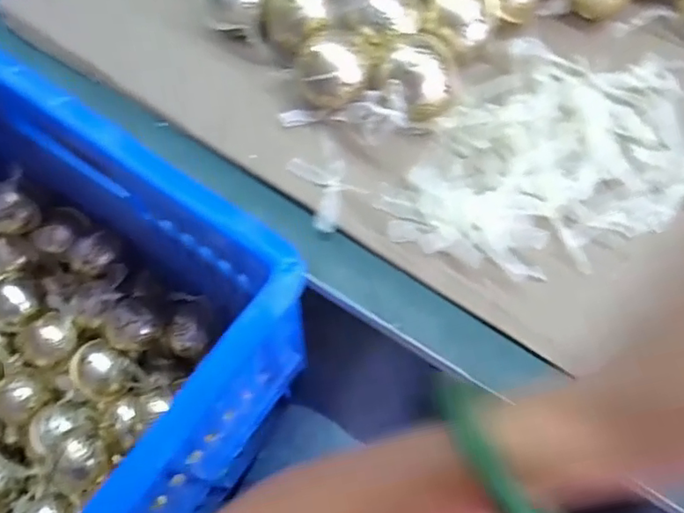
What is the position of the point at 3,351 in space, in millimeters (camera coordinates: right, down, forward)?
(-369, 104, 630)

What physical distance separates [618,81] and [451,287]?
216 millimetres

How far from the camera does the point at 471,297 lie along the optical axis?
1.222ft

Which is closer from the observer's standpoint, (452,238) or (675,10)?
(452,238)

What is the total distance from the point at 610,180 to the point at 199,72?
316 mm

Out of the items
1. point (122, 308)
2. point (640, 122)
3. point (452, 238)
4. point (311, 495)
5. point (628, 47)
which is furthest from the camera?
point (122, 308)

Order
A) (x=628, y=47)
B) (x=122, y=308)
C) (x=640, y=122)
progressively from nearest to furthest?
(x=640, y=122)
(x=628, y=47)
(x=122, y=308)

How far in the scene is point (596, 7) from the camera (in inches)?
17.85

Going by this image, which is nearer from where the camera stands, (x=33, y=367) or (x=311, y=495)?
(x=311, y=495)

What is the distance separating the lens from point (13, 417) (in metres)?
0.591

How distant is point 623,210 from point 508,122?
0.100 meters

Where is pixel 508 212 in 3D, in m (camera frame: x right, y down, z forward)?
(0.111, -0.029, 0.382)

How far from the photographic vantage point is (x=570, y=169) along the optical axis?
39.8 cm

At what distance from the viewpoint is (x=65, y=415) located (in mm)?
564

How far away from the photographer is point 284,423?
52.8 centimetres

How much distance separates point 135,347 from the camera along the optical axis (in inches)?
23.41

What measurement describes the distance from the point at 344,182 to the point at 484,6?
6.49 inches

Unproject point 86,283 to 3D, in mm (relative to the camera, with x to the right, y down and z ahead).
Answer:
(-276, 30, 625)

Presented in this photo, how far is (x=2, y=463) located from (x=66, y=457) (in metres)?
0.159

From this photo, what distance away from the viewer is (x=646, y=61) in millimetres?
450

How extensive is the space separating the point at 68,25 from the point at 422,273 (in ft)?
1.131

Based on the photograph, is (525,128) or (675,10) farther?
(675,10)

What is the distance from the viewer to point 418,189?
389 millimetres
